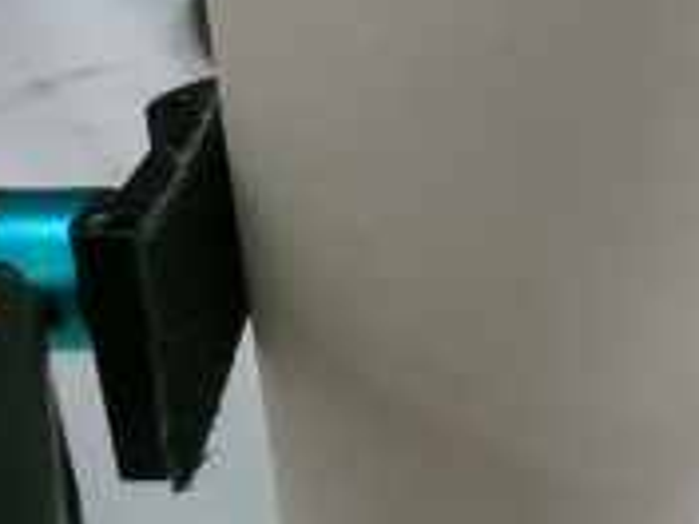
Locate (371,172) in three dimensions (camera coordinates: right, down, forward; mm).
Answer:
(2, -7, 69)

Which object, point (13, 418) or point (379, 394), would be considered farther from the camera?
point (379, 394)

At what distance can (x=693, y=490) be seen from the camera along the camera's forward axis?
0.093 metres

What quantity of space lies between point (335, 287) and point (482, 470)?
0.023 metres

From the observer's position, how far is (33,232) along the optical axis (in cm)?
8.3

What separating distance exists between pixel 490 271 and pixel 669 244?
1.5 centimetres

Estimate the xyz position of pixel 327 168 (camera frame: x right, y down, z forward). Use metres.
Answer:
(-0.002, -0.008, 0.071)

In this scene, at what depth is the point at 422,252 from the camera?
7.1 cm

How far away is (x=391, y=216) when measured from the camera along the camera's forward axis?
0.070 metres

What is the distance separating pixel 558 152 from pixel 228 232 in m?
0.041

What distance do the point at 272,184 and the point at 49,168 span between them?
21.4 cm

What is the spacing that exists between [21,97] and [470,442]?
26.2 cm

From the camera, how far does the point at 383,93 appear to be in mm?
64

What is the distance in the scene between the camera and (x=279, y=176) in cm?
7.7

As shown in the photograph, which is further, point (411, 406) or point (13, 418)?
point (411, 406)

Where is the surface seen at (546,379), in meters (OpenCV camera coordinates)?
(0.018, 0.010, 0.077)

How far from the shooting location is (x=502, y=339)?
7.5 centimetres

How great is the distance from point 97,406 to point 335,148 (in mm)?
155

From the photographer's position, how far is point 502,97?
0.200 feet

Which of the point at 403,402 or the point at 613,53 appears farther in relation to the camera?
the point at 403,402

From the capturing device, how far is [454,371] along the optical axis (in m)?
0.078
